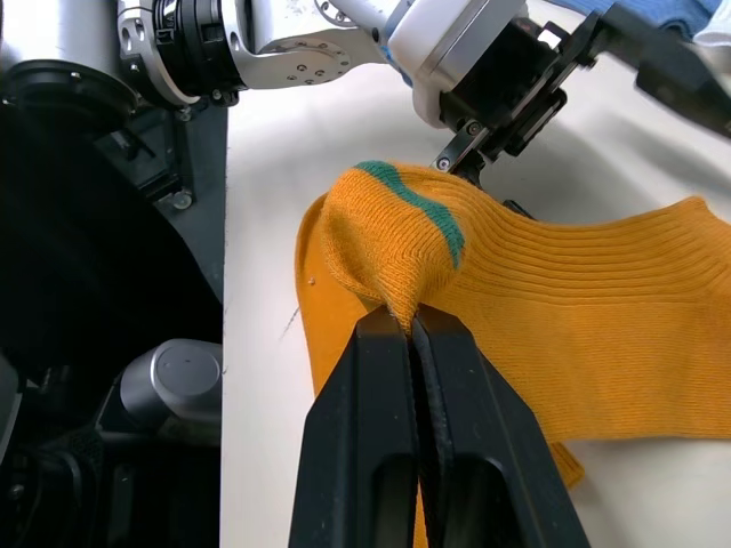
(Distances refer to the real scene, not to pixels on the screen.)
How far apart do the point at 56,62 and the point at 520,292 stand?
25.4cm

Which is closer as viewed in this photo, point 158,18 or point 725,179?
point 725,179

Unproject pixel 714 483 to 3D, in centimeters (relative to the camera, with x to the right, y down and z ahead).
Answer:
(10.6, 6.3, 13.3)

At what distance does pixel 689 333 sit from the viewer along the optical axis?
147 mm

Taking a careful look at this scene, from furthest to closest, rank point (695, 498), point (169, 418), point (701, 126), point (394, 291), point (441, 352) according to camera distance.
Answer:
point (169, 418), point (701, 126), point (695, 498), point (394, 291), point (441, 352)

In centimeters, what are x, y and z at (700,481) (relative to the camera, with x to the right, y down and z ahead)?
(10.3, 6.3, 13.4)

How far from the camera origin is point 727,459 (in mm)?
135

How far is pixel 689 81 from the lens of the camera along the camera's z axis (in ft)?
0.473

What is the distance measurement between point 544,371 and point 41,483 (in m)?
0.305

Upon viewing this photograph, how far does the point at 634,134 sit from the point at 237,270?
0.762ft

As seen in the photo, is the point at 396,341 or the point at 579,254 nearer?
the point at 396,341

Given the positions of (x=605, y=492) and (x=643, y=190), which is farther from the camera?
(x=643, y=190)

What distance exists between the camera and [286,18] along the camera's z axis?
0.225 meters

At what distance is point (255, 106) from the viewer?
15.75 inches

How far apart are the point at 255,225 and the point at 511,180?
0.534ft

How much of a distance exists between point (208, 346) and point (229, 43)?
0.895 feet

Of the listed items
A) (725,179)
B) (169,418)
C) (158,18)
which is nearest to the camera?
(725,179)

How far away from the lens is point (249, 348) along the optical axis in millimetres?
235

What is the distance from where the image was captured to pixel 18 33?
0.229 metres

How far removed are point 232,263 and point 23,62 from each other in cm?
14.8

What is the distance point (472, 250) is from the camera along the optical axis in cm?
12.9

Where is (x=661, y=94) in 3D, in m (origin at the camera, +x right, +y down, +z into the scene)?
(0.107, -0.065, 0.158)

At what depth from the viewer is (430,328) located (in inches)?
3.15
